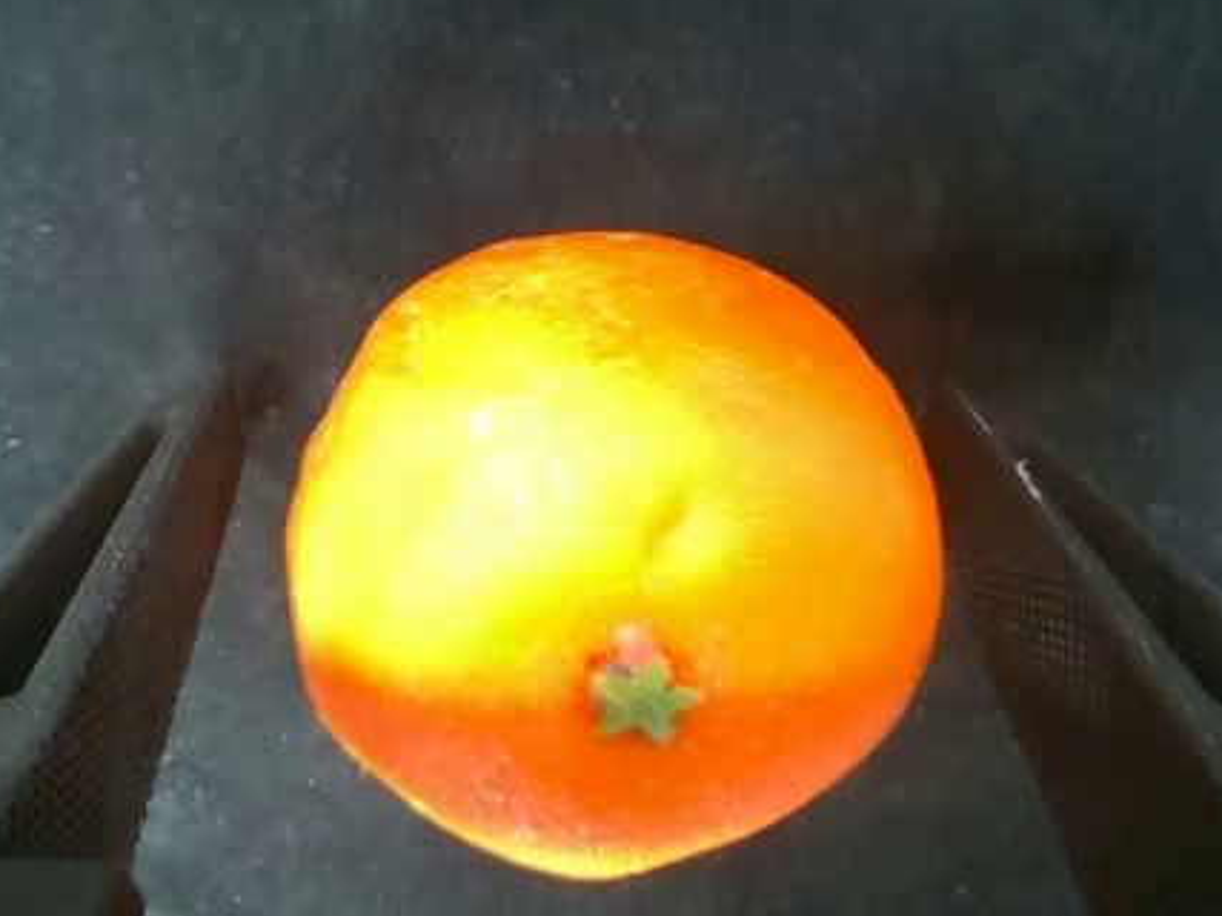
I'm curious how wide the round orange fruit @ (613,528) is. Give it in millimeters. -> 68
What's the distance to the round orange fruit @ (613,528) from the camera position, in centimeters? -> 8.2
